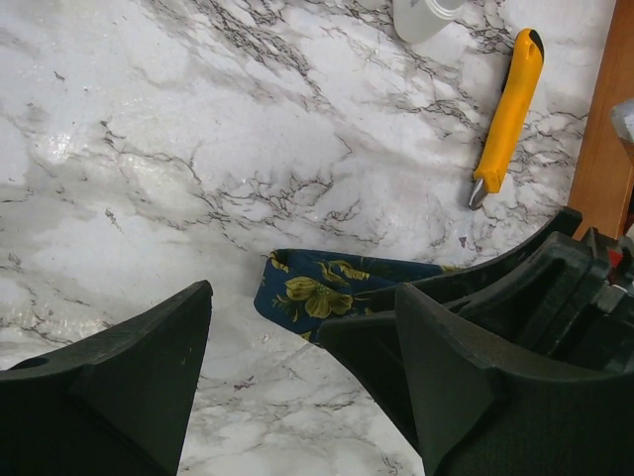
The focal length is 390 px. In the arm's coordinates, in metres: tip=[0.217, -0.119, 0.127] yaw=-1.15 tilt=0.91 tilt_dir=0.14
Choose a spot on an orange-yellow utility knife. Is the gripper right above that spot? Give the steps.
Orange-yellow utility knife: pixel (527, 61)
Spot straight below the gripper: (252, 268)
Error right in the image: about 0.207 m
Error up in the image: about 0.155 m
Image right, in the arm's axes = (cos(yaw), sin(yaw)) = (cos(-1.15), sin(-1.15)) = (0.408, -0.913)
Image up, in the arm's axes = (-sin(yaw), cos(yaw)) = (0.913, 0.408)
Move = error right * image right + error up * image up = 0.207 * (0.408, -0.913) + 0.155 * (0.913, 0.408) = (0.226, -0.126) m
New position = tip + move = (0.217, -0.119) + (0.226, -0.126) = (0.443, -0.245) m
Distance to move = sqrt(0.226^2 + (-0.126)^2) = 0.259 m
Lined up (within 0.02 m)? 0.259 >= 0.02, so no
